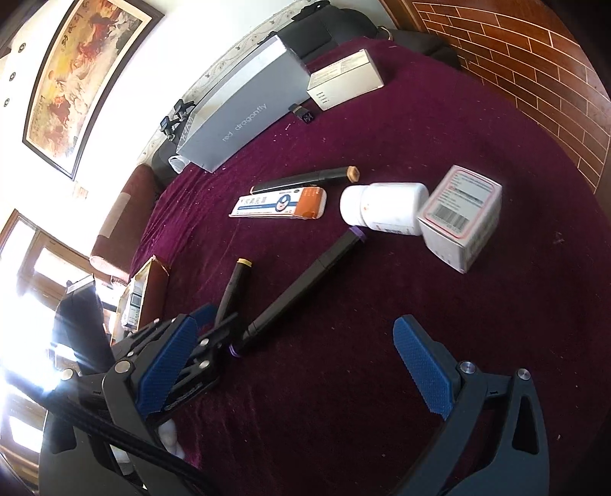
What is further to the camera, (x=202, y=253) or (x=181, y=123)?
(x=181, y=123)

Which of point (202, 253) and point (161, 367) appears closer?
point (161, 367)

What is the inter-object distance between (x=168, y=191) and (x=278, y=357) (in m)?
0.741

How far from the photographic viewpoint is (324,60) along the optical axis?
400mm

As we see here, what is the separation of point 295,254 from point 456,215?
0.135m

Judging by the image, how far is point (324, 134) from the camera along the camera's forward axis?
264 mm

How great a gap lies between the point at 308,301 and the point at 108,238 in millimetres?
1603

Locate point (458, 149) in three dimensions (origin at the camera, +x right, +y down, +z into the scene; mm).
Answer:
(130, -80, 140)

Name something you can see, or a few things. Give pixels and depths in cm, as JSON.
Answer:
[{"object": "white bottle", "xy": [386, 208], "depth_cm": 13.4}, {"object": "open cardboard box", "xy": [146, 289], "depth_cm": 31.7}, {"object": "grey shoe box", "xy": [245, 111], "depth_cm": 34.3}, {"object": "white-and-orange carton", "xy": [279, 204], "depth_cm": 22.1}, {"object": "small white box", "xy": [462, 217], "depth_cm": 9.4}]

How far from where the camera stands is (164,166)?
58.43 inches

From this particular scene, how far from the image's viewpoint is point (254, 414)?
153 millimetres

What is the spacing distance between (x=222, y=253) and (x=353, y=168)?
0.611ft

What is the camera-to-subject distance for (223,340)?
0.176m

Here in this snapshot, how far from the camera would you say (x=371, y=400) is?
0.364 feet

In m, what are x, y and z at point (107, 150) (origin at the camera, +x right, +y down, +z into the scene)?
(-1.656, -0.894, 1.448)

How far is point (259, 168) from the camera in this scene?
32.8cm

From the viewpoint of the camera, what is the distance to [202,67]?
3.724 ft

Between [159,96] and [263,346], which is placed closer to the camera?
[263,346]
